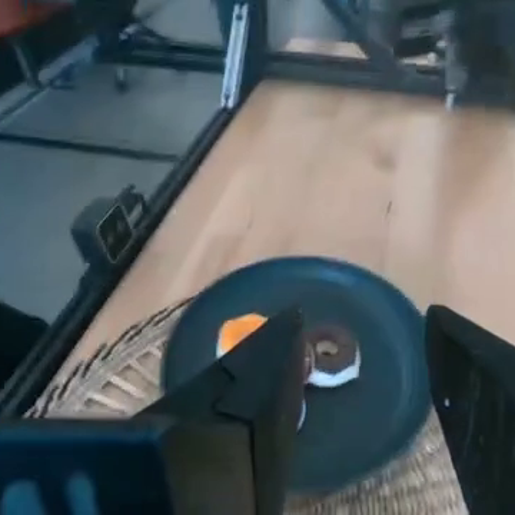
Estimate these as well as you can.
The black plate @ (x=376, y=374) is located 24.6 cm from the end effector's fingertips.
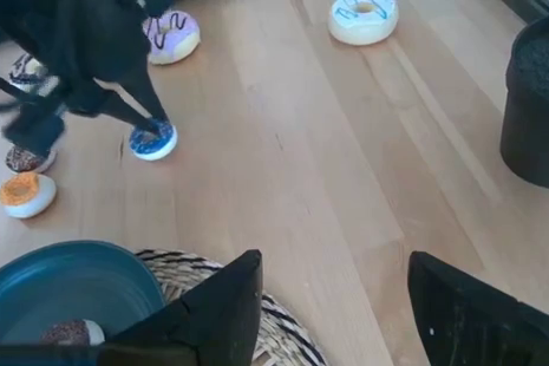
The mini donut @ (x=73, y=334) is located 25.1 cm from the end effector's fingertips.
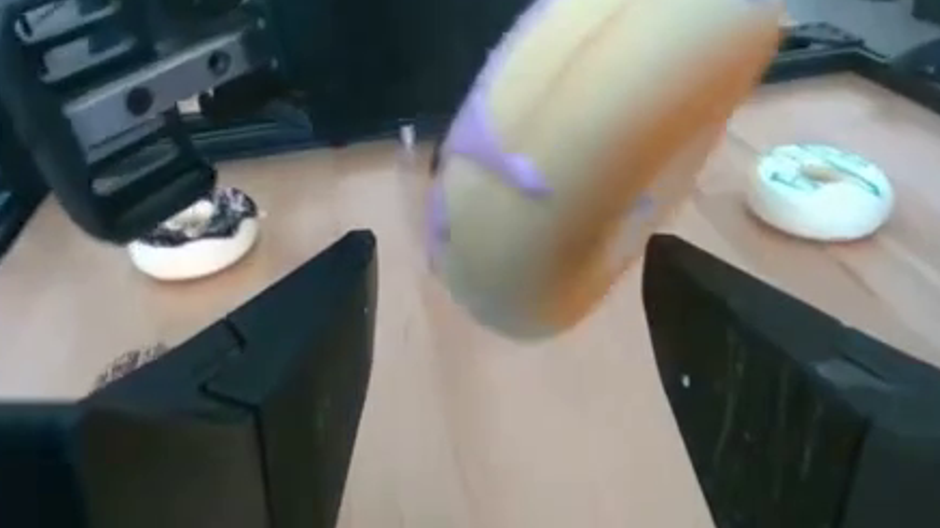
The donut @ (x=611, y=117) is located 3.2 cm from the end effector's fingertips.
